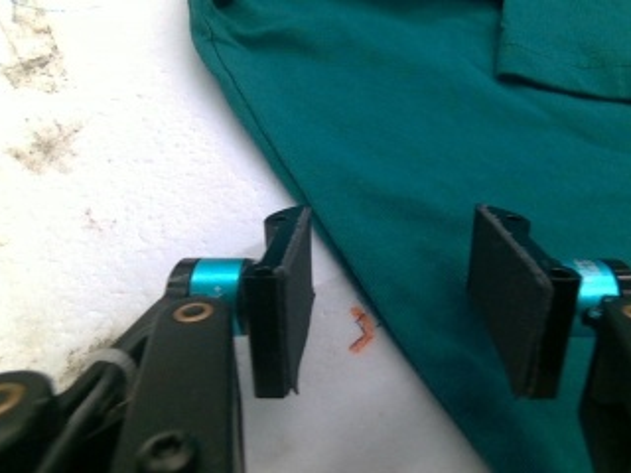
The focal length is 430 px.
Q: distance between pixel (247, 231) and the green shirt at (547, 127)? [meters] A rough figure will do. 0.10 m.
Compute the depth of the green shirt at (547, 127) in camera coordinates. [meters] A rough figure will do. 0.13 m.
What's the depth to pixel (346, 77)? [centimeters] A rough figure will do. 14 cm.
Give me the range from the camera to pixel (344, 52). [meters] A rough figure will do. 0.15 m.
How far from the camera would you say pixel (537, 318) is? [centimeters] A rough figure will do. 7 cm.
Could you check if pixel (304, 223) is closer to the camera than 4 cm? No.
